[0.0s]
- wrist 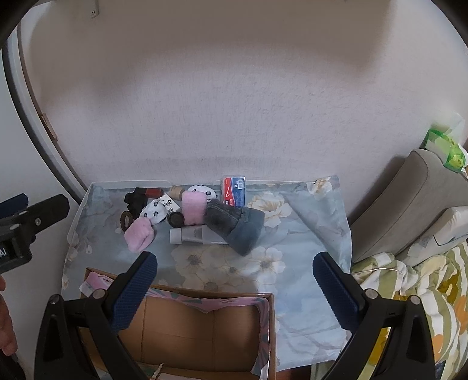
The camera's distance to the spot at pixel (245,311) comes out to 25.6 cm.
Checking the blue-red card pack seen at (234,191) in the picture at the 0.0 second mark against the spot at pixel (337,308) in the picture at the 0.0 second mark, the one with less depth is the spot at pixel (337,308) in the picture at the 0.0 second mark.
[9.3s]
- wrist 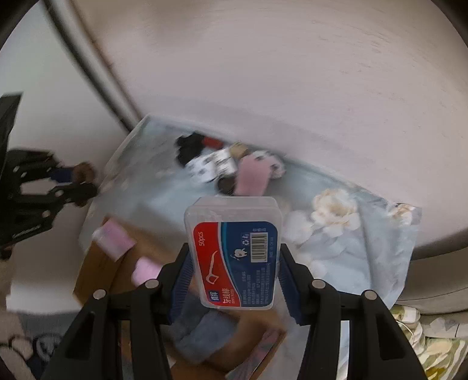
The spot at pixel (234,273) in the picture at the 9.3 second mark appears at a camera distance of 10.6 cm.
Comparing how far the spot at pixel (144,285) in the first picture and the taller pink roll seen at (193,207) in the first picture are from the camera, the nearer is the spot at pixel (144,285) in the first picture.
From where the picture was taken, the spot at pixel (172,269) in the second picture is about 8.7 cm away.
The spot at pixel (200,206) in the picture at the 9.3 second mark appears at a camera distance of 10.1 cm.
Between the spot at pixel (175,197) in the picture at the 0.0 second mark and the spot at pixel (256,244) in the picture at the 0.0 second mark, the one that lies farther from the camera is the spot at pixel (175,197) in the picture at the 0.0 second mark.
